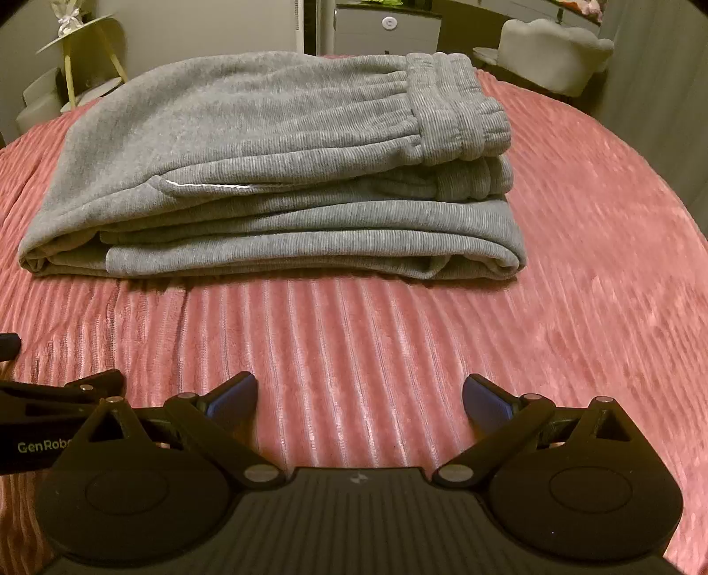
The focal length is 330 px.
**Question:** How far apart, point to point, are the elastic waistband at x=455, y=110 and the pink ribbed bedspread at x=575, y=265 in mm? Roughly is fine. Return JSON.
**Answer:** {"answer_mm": 167}

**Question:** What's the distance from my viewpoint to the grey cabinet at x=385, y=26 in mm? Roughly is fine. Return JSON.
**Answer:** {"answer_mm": 909}

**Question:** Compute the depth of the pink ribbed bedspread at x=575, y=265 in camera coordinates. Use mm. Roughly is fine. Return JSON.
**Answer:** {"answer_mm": 235}

